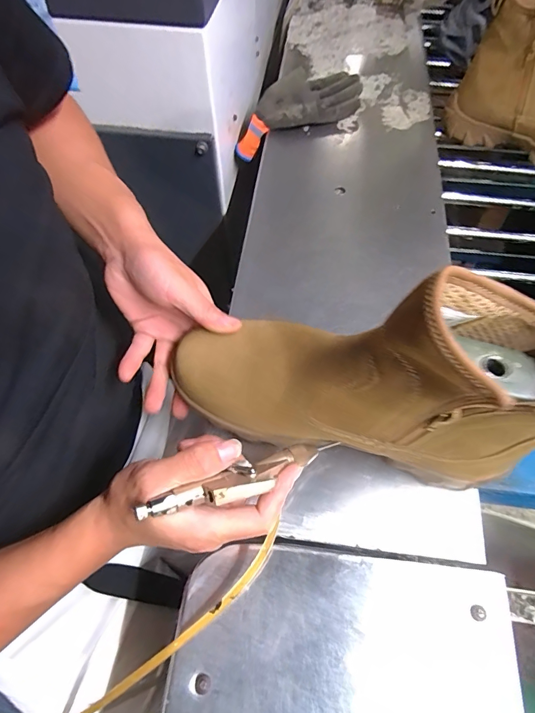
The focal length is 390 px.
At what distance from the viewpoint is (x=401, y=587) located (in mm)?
288

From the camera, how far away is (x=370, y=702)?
250mm

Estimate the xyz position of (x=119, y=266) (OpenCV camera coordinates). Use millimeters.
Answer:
(-126, -75, 335)

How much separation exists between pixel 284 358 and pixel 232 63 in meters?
0.530

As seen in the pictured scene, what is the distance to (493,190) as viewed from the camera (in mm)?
587

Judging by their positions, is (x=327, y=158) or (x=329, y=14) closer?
(x=327, y=158)

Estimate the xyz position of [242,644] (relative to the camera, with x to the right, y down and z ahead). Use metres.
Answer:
(-0.018, 0.204, 0.268)

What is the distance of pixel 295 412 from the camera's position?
0.287 m

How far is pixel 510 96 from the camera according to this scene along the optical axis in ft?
1.852

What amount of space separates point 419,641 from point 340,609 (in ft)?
0.192

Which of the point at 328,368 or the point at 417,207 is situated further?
the point at 417,207

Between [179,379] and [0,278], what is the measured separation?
14.1cm

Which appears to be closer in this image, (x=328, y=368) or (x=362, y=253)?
(x=328, y=368)

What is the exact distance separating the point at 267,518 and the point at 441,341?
152mm

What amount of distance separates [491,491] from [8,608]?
376 millimetres

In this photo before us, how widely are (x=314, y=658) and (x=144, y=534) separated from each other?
14.8 centimetres

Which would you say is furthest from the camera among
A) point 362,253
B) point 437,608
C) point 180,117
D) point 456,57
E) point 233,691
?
point 456,57

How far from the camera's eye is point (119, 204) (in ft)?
1.118

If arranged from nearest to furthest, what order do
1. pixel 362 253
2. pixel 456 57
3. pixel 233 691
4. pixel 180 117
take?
1. pixel 233 691
2. pixel 362 253
3. pixel 180 117
4. pixel 456 57

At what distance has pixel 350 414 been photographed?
0.864 feet

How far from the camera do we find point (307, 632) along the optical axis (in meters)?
0.270

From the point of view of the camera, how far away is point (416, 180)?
1.733ft

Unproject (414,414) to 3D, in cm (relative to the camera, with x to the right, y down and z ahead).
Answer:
(9.4, 3.7, 24.8)
